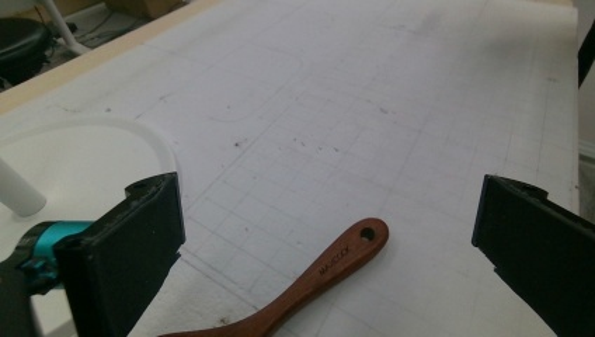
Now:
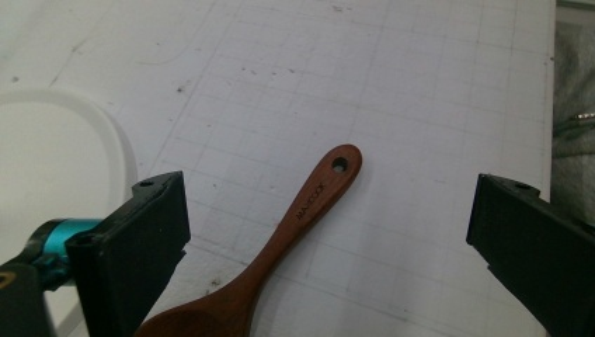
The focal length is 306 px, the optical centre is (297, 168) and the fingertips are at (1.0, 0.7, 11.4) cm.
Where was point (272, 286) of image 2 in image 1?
out of view
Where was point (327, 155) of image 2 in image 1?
[356, 223]
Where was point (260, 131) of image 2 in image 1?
[298, 192]
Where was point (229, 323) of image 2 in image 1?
out of view
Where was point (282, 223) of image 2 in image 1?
[302, 277]
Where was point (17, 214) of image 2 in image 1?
[68, 213]
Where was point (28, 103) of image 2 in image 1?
[112, 128]
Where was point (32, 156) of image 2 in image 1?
[99, 168]
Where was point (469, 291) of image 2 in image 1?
out of view
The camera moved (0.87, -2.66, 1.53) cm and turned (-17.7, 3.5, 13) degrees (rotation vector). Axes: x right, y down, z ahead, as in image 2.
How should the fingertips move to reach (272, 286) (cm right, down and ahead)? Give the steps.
Match in image 1: out of view, so can't triangulate
Depth by eye ≈ 17.3 cm
Right of the camera = (x − centre x) × depth / focal length = (272 − 297) × 17.3 / 306 = -1.4 cm
Down from the camera = (y − centre y) × depth / focal length = (286 − 168) × 17.3 / 306 = 6.7 cm
Offset = (right, down, depth) − fingertips = (-1.4, 6.7, 17.3) − (1.0, 0.7, 11.4) = (-2.4, 6.0, 5.9) cm
Between the fingers? no
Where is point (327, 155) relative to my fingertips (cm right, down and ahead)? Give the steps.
Match in image 1: (356, 223)
Lens distortion: small
Without the rotation = (356, 223) rotated by (17.7, -3.5, -13) degrees = (337, 116)
Disparity in y = 116 − 155 = -39 px
Pixels from centre = 116 − 168 = -52 px
Depth = (focal length × move down − pixels from centre × move ahead) / disparity = (306 × (-2.66) − (-52) × 1.53) / (-39) = (-813.96 − (-79.56)) / (-39) = -734.4 / (-39) = 18.8 cm
Right of the camera = (x − centre x) × depth / focal length = (327 − 297) × 18.8 / 306 = 1.8 cm
Down from the camera = (y − centre y) × depth / focal length = (155 − 168) × 18.8 / 306 = -0.8 cm
Offset = (right, down, depth) − fingertips = (1.8, -0.8, 18.8) − (1.0, 0.7, 11.4) = (0.8, -1.5, 7.4) cm
Between the fingers? no
